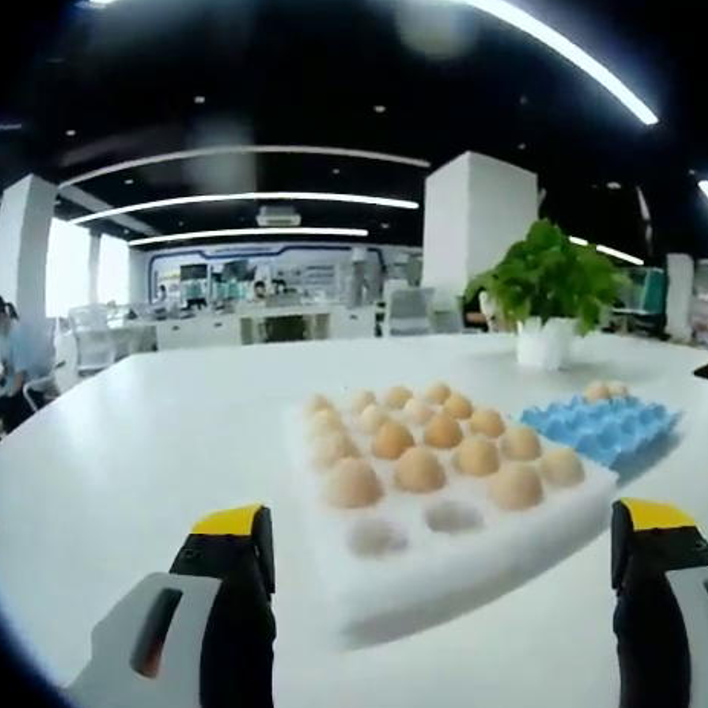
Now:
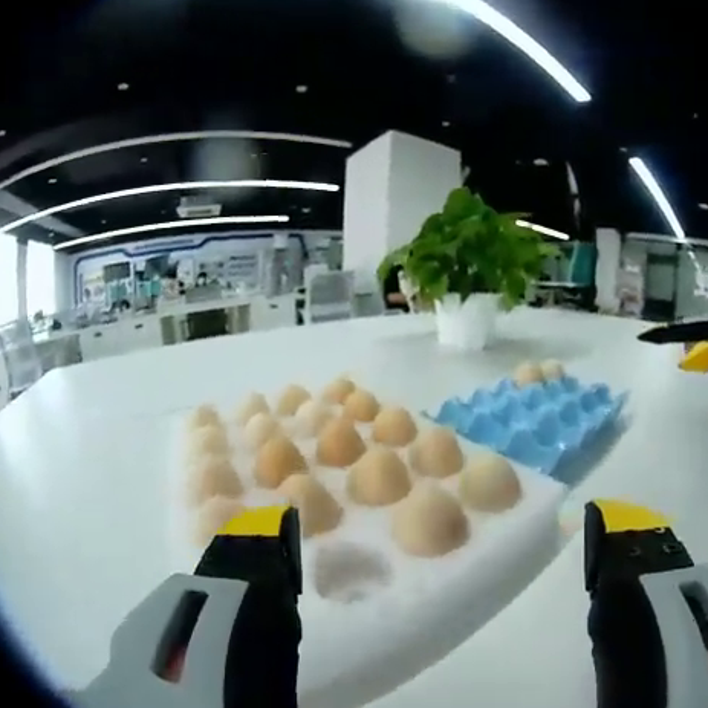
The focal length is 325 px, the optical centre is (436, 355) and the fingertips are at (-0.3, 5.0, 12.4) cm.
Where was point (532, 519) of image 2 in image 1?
[591, 496]
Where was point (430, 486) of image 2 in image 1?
[517, 465]
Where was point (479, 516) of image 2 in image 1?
[552, 488]
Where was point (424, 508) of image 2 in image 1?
[514, 477]
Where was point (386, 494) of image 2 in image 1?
[483, 468]
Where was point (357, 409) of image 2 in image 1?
[455, 408]
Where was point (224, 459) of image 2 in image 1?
[348, 435]
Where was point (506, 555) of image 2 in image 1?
[570, 519]
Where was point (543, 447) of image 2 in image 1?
[604, 449]
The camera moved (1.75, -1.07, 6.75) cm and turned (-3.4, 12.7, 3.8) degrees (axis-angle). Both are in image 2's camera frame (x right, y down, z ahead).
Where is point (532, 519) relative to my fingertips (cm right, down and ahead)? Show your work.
Match in image 1: (591, 496)
Lens distortion: large, but it has little effect on this depth
Without the rotation = (591, 496) rotated by (3.4, -12.7, -3.8) degrees = (515, 457)
Parallax in y = 457 - 519 = -62 px
Pixels from centre = 457 - 355 = 102 px
Depth = (focal length · move down - pixels from centre · move ahead) / parallax = (325 · (-1.07) - 102 · 6.75) / (-62) = (-347.75 - 688.5) / (-62) = -1036.25 / (-62) = 16.7 cm
Right of the camera ≈ 5.7 cm
Down from the camera ≈ 9.5 cm
From the fingertips = (right, down, depth) - fingertips = (5.7, 9.5, 16.7) - (-0.3, 5.0, 12.4) = (6.0, 4.5, 4.3) cm
Between the fingers? no
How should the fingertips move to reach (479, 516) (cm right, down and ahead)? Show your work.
Match in image 1: (552, 488)
Lens distortion: large, but it has little effect on this depth
Without the rotation = (552, 488) rotated by (3.4, -12.7, -3.8) degrees = (481, 455)
Parallax in y = 455 - 516 = -61 px
Pixels from centre = 455 - 355 = 100 px
Depth = (focal length · move down - pixels from centre · move ahead) / parallax = (325 · (-1.07) - 100 · 6.75) / (-61) = (-347.75 - 675) / (-61) = -1022.75 / (-61) = 16.8 cm
Right of the camera ≈ 2.4 cm
Down from the camera ≈ 9.2 cm
From the fingertips = (right, down, depth) - fingertips = (2.4, 9.2, 16.8) - (-0.3, 5.0, 12.4) = (2.7, 4.2, 4.4) cm
Between the fingers? no
